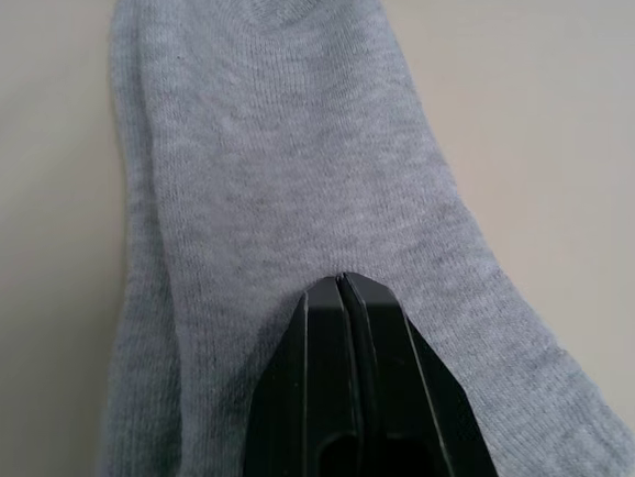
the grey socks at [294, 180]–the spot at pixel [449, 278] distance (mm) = 43
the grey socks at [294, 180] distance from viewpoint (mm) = 106
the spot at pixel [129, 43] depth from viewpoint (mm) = 108
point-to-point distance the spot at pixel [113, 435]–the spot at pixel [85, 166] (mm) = 56
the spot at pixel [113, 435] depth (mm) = 71
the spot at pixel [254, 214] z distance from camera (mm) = 100
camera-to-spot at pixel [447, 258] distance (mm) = 98
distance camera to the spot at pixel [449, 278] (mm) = 96
